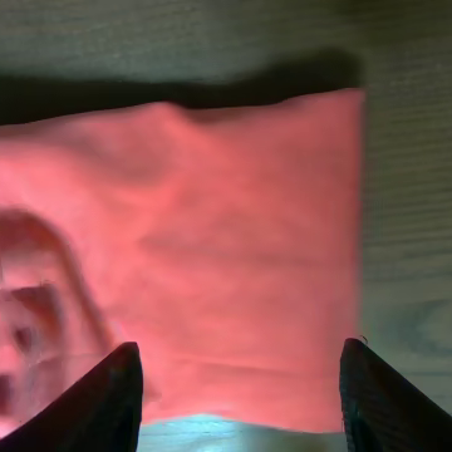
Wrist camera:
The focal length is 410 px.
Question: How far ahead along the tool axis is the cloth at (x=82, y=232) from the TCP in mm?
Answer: 114

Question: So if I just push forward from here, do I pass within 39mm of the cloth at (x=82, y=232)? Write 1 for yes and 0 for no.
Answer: 0

